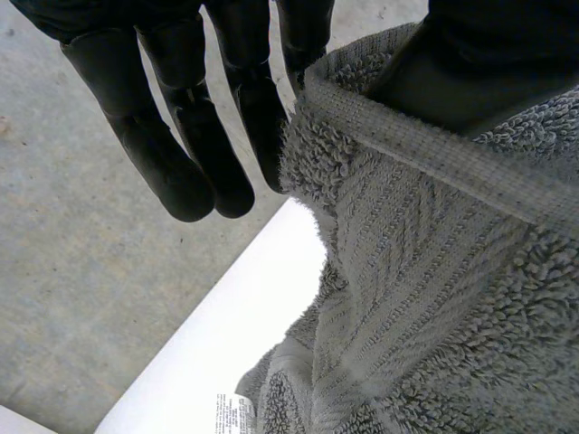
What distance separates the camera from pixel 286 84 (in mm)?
683

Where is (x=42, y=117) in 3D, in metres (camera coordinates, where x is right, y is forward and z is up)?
(-0.381, 0.540, 0.157)

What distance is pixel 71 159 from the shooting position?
0.558 m

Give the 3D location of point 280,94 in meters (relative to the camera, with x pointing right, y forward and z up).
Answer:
(-0.020, 0.682, 0.242)

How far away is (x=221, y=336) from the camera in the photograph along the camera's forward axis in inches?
19.17

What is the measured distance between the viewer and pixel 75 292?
573 mm

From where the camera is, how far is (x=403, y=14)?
774mm

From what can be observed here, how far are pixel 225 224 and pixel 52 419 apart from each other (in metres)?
0.422

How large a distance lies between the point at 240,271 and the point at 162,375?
0.649 feet

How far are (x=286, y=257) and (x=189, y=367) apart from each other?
0.203 metres

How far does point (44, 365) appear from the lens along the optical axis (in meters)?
0.564

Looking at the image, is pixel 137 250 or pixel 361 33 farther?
pixel 361 33

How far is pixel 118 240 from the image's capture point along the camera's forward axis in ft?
1.940

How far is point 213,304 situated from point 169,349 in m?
0.107

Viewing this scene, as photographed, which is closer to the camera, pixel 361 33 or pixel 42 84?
pixel 42 84

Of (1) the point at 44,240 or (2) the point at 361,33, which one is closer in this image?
(1) the point at 44,240

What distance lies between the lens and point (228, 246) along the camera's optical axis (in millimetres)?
662
